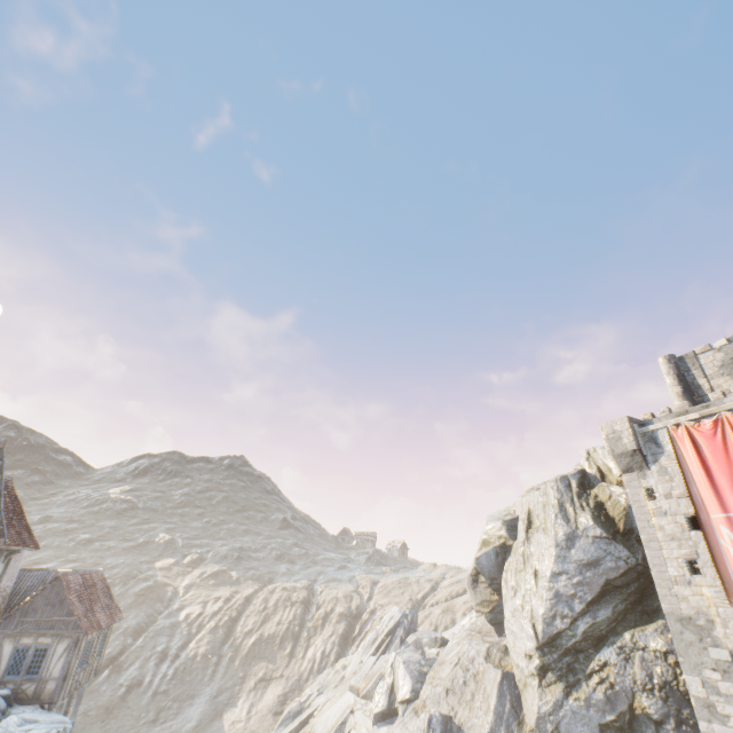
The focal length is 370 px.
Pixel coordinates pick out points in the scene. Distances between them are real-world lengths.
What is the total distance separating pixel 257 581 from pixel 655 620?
62224mm

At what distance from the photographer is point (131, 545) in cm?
7112

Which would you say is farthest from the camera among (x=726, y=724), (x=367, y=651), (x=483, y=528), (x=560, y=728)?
(x=367, y=651)

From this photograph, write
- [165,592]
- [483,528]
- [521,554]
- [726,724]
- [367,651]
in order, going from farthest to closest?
[165,592] > [367,651] > [483,528] > [521,554] > [726,724]

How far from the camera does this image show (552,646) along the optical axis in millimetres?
21297

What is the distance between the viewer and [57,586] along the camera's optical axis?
21359mm

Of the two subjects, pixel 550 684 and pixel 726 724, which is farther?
pixel 550 684

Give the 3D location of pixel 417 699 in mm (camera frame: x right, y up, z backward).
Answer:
(3948, -25773, -28391)

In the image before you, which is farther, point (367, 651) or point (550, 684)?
point (367, 651)

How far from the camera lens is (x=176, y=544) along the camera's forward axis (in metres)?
75.2

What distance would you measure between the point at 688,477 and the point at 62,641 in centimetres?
3429

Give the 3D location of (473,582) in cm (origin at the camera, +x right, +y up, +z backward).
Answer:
(979, -1973, -3350)

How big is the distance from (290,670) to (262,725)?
747 centimetres

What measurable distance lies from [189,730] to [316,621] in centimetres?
1895

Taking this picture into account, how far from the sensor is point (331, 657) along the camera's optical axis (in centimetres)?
4388

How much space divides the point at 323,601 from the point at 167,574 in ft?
92.4

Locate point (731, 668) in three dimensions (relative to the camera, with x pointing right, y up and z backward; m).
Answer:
(15.02, -12.42, -15.09)

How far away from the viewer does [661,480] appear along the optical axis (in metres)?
18.9

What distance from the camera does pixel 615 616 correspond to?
20.2 metres

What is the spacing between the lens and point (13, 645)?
1989 cm

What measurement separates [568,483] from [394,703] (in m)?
22.4

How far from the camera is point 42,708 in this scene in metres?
20.1

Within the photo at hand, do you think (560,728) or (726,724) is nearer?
(726,724)
